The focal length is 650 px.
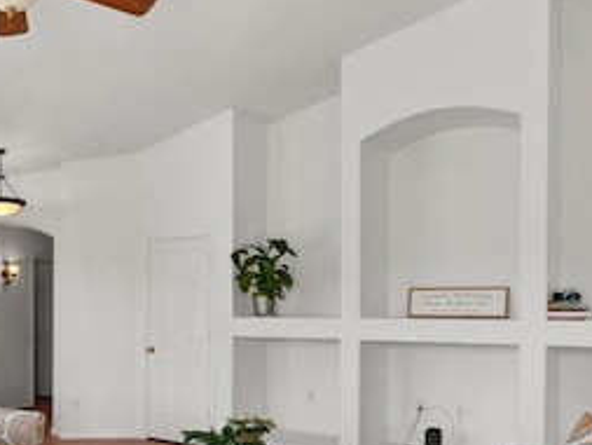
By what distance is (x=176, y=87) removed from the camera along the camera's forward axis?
556cm

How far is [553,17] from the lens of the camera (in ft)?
17.4

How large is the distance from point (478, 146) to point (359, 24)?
1.41 meters

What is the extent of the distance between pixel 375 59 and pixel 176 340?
3043mm

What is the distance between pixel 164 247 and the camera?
6573mm

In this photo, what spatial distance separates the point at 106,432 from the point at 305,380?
2.14 metres

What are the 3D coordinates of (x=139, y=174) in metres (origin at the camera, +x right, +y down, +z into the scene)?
(-1.67, -0.51, 6.88)

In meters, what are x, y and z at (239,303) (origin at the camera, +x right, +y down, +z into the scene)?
(-0.54, 0.76, 6.17)

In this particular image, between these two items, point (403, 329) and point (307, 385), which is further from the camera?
point (307, 385)

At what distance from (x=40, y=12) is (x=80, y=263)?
3.33 meters

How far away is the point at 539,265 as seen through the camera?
194 inches

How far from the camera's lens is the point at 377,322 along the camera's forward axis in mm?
5381

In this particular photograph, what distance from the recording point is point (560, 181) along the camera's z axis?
5.56 metres

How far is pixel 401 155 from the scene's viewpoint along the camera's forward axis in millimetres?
6185

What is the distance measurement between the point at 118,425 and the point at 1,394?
2542mm

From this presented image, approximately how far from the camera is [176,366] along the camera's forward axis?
249 inches

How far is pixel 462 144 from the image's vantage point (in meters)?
5.96

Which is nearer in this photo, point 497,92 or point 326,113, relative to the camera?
point 497,92

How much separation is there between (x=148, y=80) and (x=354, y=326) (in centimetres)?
256

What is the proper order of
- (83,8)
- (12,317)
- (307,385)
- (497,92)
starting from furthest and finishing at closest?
1. (12,317)
2. (307,385)
3. (497,92)
4. (83,8)

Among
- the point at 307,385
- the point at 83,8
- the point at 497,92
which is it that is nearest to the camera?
the point at 83,8

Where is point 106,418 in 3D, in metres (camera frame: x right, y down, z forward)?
(-1.98, 2.05, 6.47)

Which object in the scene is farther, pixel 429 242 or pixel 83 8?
pixel 429 242
